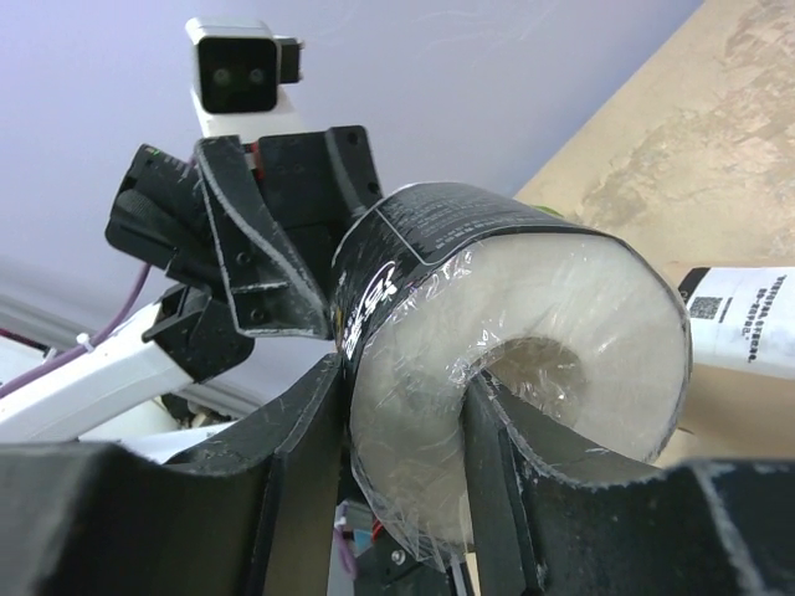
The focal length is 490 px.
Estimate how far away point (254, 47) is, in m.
0.247
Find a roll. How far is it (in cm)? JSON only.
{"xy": [487, 282], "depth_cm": 11.5}
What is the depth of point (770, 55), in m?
0.431
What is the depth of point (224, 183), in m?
0.228
